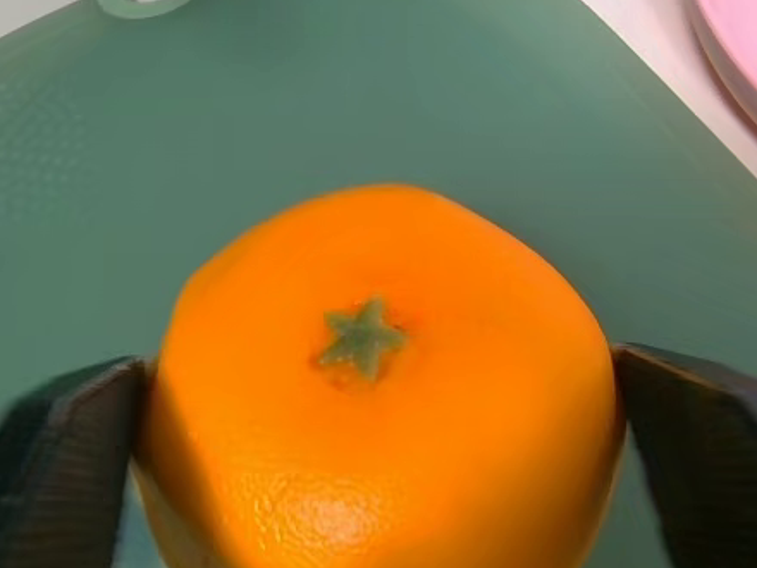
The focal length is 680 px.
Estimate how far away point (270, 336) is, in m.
0.085
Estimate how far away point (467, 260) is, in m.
0.090
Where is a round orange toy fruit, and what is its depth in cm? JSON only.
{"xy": [382, 441], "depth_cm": 7.6}
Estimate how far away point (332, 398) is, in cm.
7.9
